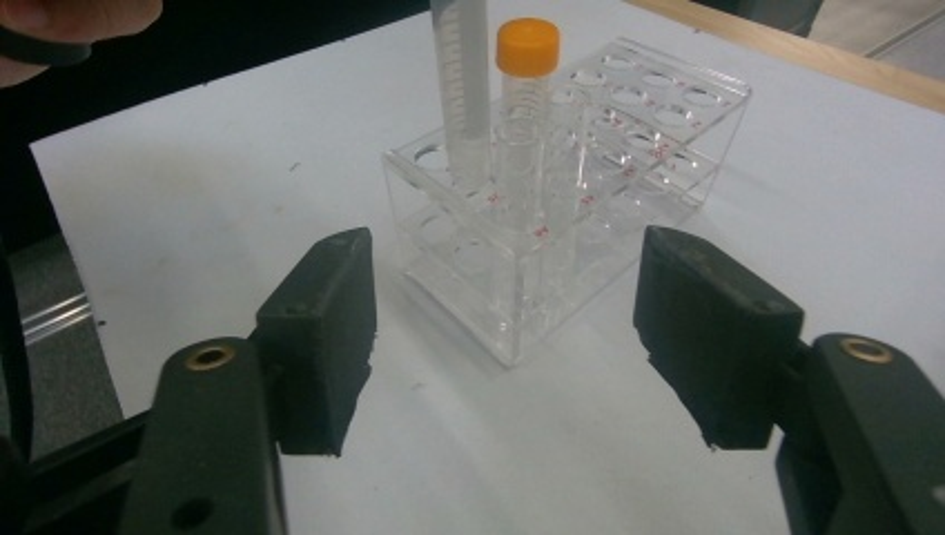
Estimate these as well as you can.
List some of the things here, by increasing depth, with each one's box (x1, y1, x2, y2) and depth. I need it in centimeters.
1. clear plastic tube: [495, 18, 559, 236]; 15.3 cm
2. clear acrylic tube rack: [383, 40, 751, 366]; 20.6 cm

